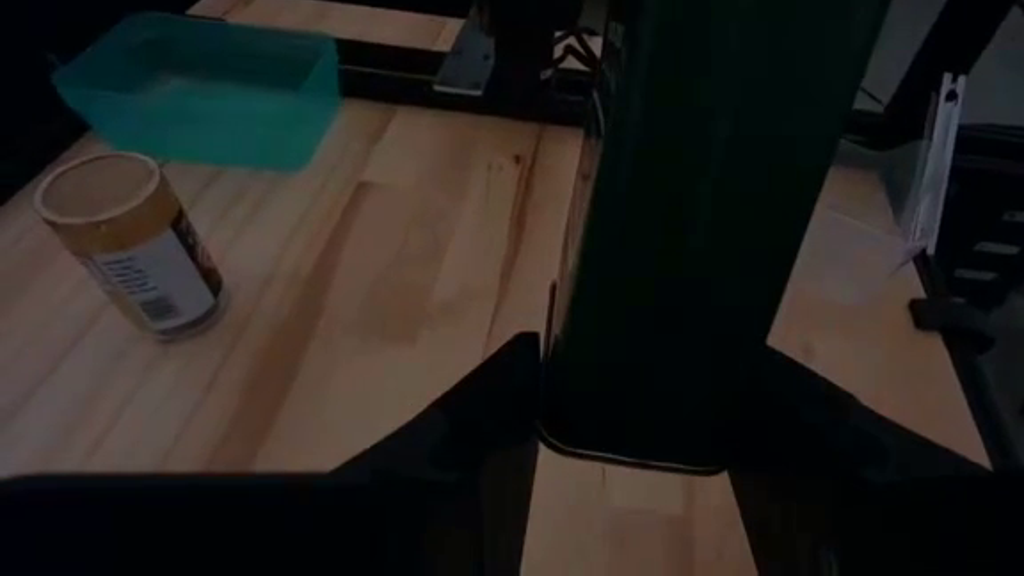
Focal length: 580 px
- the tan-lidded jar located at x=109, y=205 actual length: 4.7 inches
